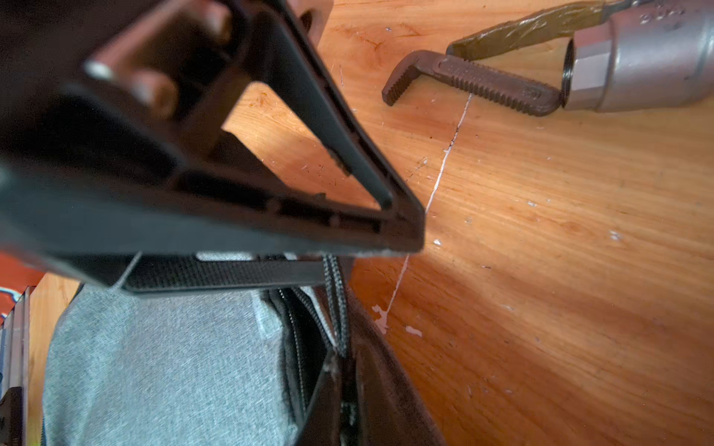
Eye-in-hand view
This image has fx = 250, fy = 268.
Tell me how far into the scene the fitting at 637,58 sits, measured from the camera. [centimetres] Reply in plain English.

11.4 cm, roughly.

in the picture how much farther away the spot at pixel 501,83 is than the spot at pixel 562,258
[centimetres] Reply in plain English.

That's about 4.3 cm.

Estimate how far from the lens the bag at 161,359 is. [centimetres] Reply in plain English.

Approximately 15.1 cm.

Find the depth of the spot at pixel 385,17. [centimetres] Reply in plain English.

Somewhere near 27.4 cm.

Please give distance of the bag at 161,359 from the fitting at 637,58. [centimetres] Reply in plain English.

My estimate is 28.9 cm.

Given 7 cm, is the spot at pixel 486,323 nearer the camera than that? Yes or no?

No.

